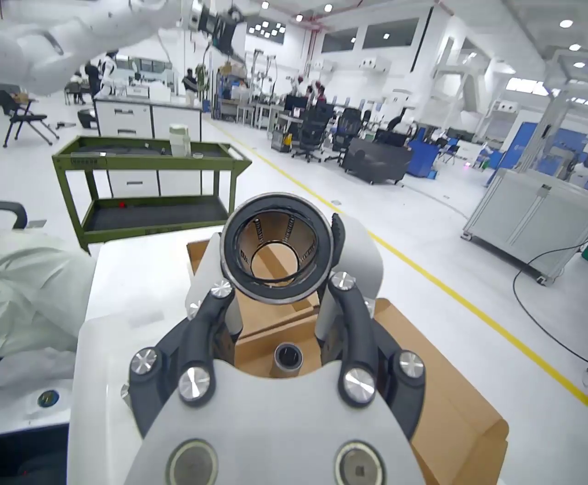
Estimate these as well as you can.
<question>Which is the more distant of the surface at <287, 102> and the small tube at <287, 359>?
A) the small tube at <287, 359>
B) the surface at <287, 102></question>
<answer>B</answer>
<question>Which is the more distant of the surface at <482, 15> and the surface at <437, 264>?
A) the surface at <437, 264>
B) the surface at <482, 15></question>
<answer>B</answer>
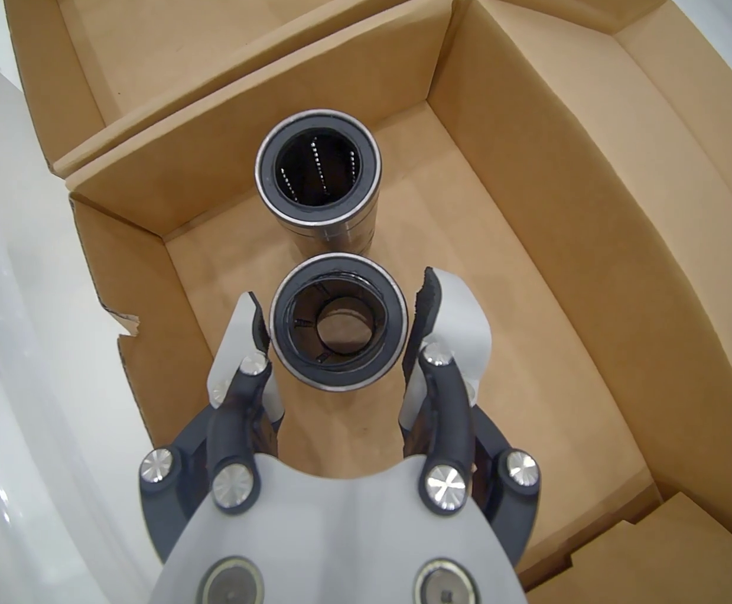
<question>Which is the more distant of the surface at <188, 13> and the surface at <571, 425>?
A) the surface at <571, 425>
B) the surface at <188, 13></question>
<answer>B</answer>
<question>Which is the more distant of the surface at <545, 525> and the surface at <324, 166>?
A) the surface at <545, 525>
B) the surface at <324, 166></question>
<answer>A</answer>
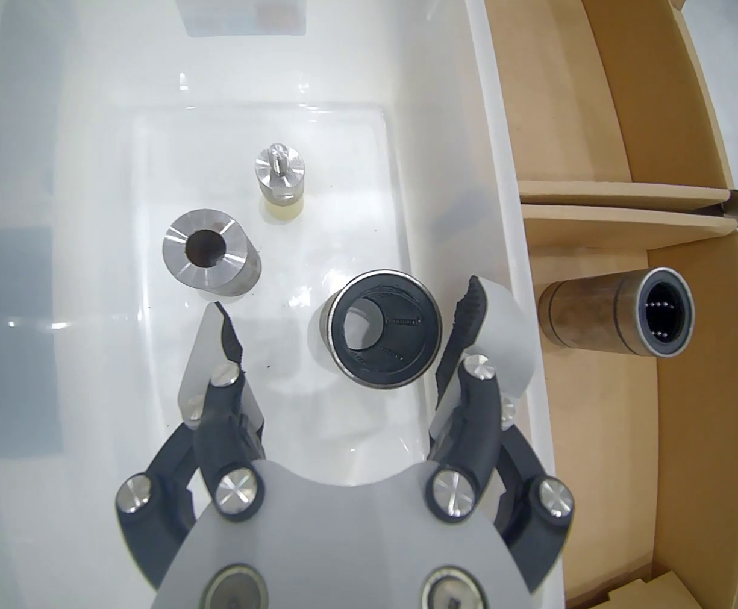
<question>Which is the more distant of the surface at <338, 96> and the sorted bearing at <621, 314>?
A) the surface at <338, 96>
B) the sorted bearing at <621, 314></question>
<answer>A</answer>
<question>Which is the more distant of the tray at <493, 167> and the black-ended bearing at <379, 336>?
A) the tray
B) the black-ended bearing</question>
<answer>B</answer>
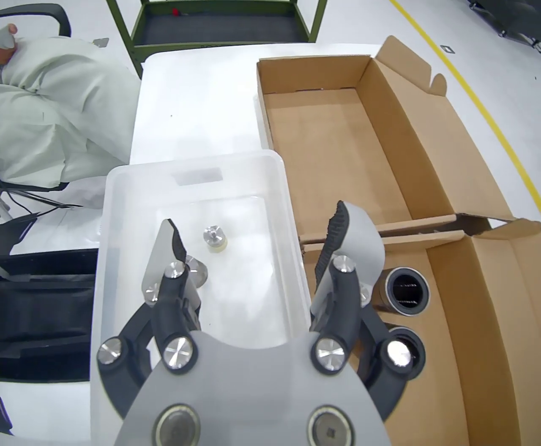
<question>Which is the more distant of the surface at <208, 171> and the surface at <136, 109>?
A) the surface at <208, 171>
B) the surface at <136, 109></question>
<answer>B</answer>
<question>Which is the more distant of the surface at <294, 148> and the tray at <190, 166>?
A) the tray at <190, 166>
B) the surface at <294, 148></question>
<answer>B</answer>
